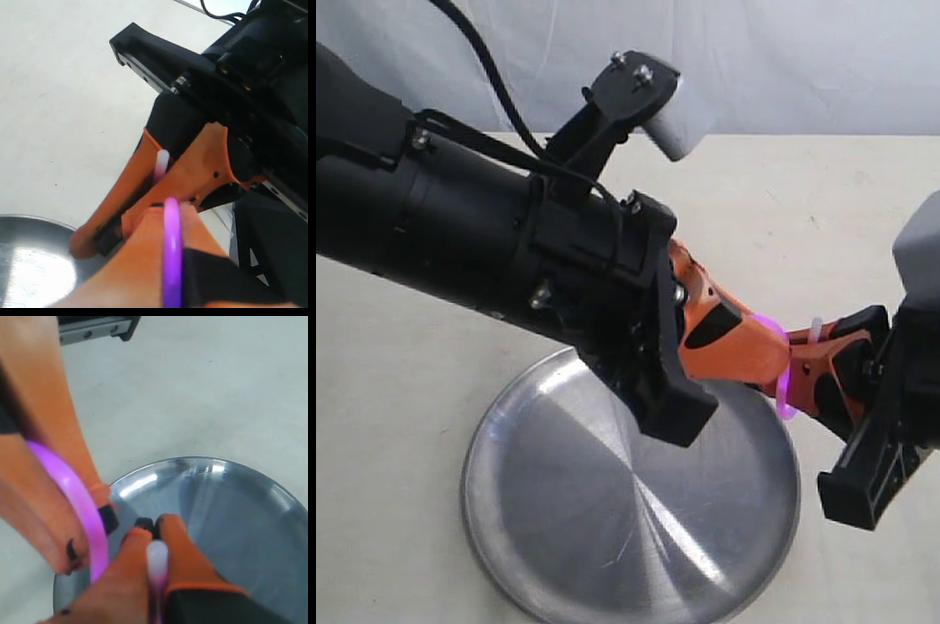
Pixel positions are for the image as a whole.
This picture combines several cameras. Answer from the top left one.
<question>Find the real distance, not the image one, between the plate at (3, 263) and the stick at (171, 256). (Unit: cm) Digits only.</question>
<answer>26.6</answer>
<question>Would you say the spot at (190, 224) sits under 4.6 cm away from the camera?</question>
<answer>no</answer>
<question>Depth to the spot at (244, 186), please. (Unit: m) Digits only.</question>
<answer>0.144</answer>
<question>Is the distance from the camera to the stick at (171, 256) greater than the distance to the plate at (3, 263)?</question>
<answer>no</answer>
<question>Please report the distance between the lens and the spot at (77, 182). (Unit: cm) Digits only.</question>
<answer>36.0</answer>
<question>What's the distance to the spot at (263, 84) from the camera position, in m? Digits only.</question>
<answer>0.131</answer>
